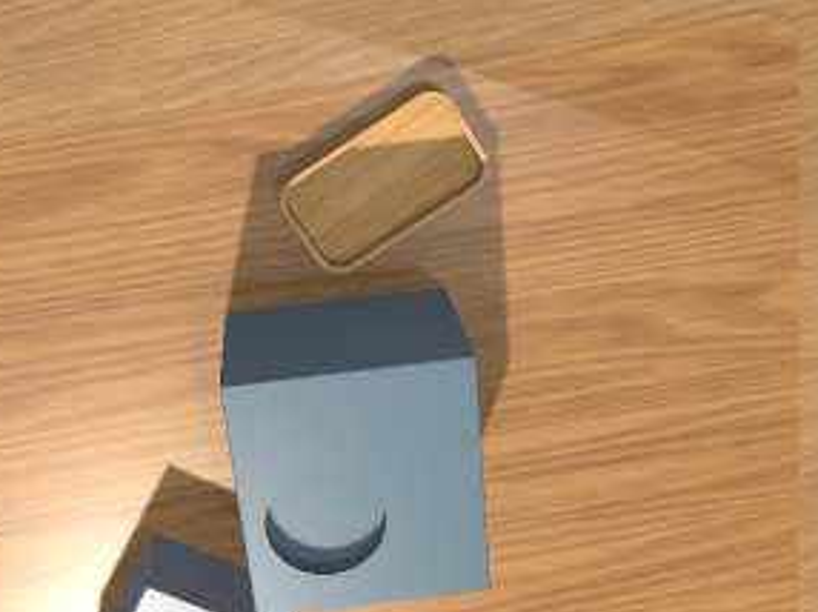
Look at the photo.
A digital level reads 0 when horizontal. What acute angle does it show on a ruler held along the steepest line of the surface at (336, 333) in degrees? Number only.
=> 90
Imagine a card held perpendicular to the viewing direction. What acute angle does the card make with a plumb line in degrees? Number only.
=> 68
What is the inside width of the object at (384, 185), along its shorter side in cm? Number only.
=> 3.3
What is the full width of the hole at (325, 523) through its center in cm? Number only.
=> 3.8
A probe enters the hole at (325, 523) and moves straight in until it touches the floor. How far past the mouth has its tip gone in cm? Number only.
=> 0.7
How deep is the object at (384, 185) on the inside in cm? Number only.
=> 0.8
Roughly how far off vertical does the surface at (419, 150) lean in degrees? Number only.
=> 90
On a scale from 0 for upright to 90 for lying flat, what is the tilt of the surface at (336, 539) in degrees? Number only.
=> 90
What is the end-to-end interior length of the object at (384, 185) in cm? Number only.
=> 6.1
